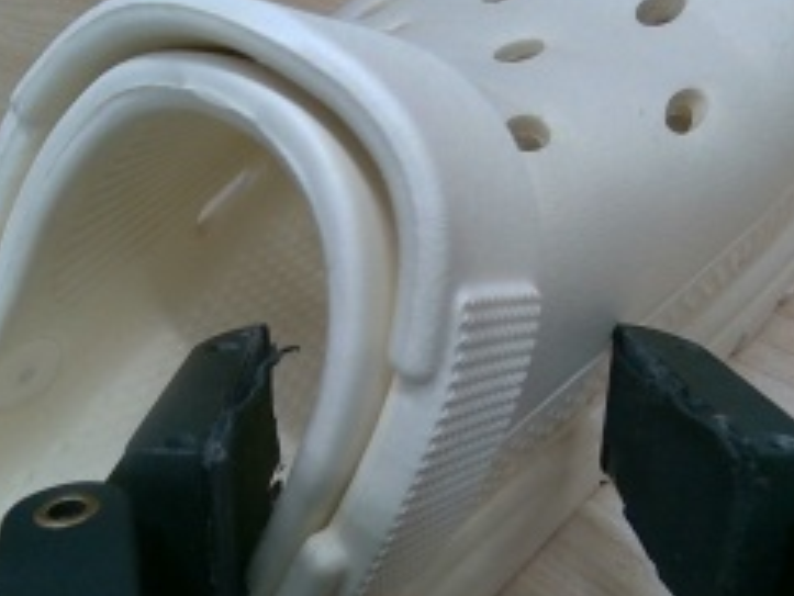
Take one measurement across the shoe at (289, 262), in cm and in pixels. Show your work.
Actual size ~ 9.3 cm
Edge pixels: (0, 132), (592, 399)
Apparent size = sqrt((592 - 0)**2 + (399 - 132)**2) = 649 px
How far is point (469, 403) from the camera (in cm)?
8.1
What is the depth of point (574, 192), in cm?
8.1
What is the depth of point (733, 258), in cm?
10.0
